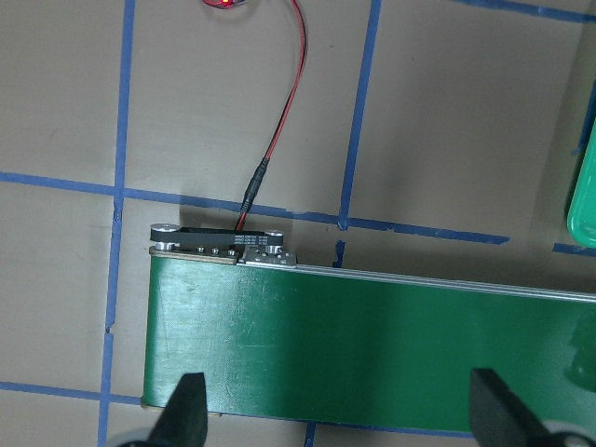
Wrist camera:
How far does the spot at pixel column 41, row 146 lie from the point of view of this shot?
17.5 inches.
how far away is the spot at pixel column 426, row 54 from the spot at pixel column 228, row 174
9.4 inches.
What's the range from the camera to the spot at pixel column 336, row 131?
17.7 inches.
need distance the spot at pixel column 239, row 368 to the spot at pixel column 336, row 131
10.1 inches.
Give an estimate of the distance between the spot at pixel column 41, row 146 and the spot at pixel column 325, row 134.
11.6 inches.
